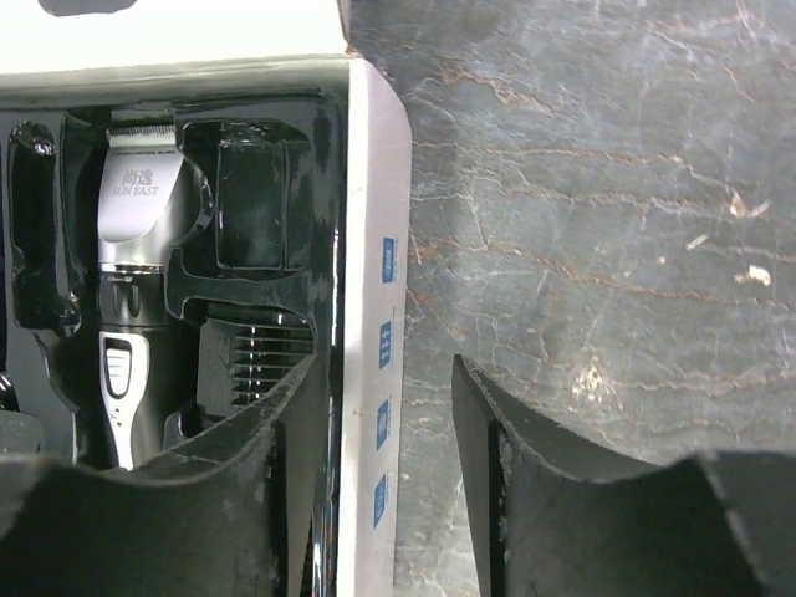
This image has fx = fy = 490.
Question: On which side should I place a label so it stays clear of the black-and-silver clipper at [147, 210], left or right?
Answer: right

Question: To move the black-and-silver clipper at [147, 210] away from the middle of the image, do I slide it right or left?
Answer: left

